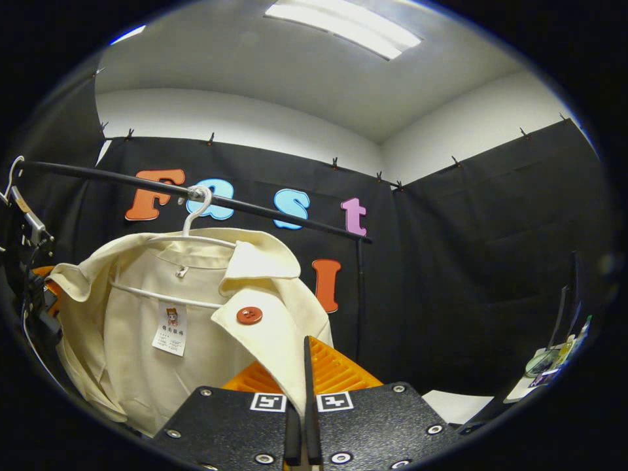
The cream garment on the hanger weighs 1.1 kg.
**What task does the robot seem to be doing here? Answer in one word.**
Hanging

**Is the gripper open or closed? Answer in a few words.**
Closed, or nearly so

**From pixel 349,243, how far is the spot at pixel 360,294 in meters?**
0.682 m

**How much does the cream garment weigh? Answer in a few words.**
1.1 kg

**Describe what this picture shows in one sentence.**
A black and orange gripper is in front of a cream garment on a white hanger, which hangs from a black rail in a room with black cloth on the walls and colourful letters.

